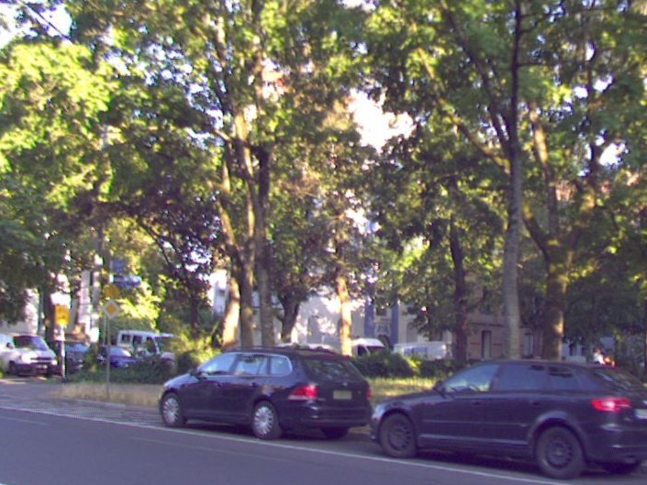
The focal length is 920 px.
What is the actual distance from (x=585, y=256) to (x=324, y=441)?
12.1m

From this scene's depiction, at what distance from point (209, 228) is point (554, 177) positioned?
14.5 metres

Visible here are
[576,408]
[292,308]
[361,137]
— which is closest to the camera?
[576,408]

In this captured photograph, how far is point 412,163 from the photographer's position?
2589 cm

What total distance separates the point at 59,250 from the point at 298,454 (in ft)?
103

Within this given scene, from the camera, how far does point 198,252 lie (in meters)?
37.8

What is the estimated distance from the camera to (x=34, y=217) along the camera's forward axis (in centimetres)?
4037

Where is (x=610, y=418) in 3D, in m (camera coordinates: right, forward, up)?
(3.35, 10.31, -1.99)

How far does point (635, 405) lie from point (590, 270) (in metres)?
14.1

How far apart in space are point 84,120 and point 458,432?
10.9 m

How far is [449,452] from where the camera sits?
13.4 meters

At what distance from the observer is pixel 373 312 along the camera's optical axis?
2560 inches

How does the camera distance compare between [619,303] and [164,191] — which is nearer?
[164,191]

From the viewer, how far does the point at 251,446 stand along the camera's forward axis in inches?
510

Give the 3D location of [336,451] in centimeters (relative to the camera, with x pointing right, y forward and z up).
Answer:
(20, 1267, -285)

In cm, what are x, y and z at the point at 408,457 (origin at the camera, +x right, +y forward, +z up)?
(119, 1233, -286)

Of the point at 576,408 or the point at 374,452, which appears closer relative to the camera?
the point at 576,408

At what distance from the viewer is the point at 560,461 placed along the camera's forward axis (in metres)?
10.5

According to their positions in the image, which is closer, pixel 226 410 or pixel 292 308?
pixel 226 410

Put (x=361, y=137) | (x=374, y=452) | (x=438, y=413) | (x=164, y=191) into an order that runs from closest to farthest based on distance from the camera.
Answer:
(x=438, y=413)
(x=374, y=452)
(x=361, y=137)
(x=164, y=191)

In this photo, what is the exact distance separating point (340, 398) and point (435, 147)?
506 inches

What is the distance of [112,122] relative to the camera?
20.6m

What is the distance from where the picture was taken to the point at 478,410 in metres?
11.4
